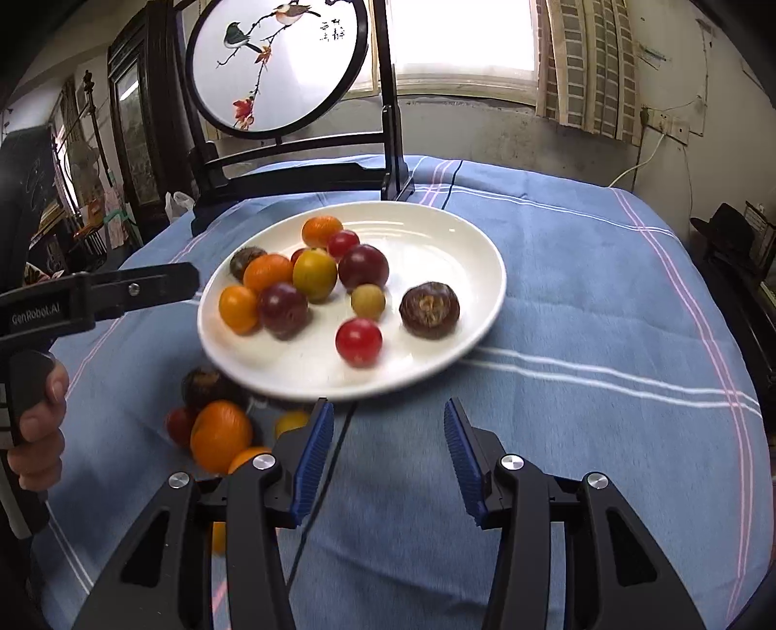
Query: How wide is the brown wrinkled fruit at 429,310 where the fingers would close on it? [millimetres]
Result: 40 mm
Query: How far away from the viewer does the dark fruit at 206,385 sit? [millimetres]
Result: 154 mm
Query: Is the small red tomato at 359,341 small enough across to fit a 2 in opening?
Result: yes
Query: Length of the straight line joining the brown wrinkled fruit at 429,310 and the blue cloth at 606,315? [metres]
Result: 0.162 m
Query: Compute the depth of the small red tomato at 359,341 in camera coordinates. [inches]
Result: 7.1 in
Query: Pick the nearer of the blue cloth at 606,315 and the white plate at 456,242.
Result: the blue cloth
